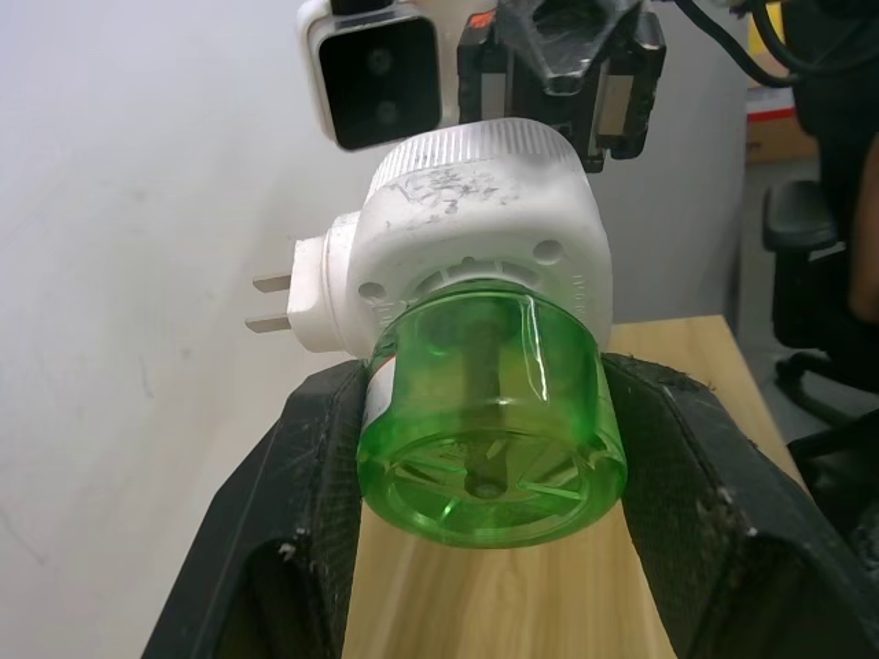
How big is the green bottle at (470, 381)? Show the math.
True size ≈ 4.5 cm
Opposite edges: (448, 287), (510, 546)
Apparent size = √((510 − 448)² + (546 − 287)²) = 266 px
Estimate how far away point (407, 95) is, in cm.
18.8
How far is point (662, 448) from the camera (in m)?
0.072
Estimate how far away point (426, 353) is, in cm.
8.3
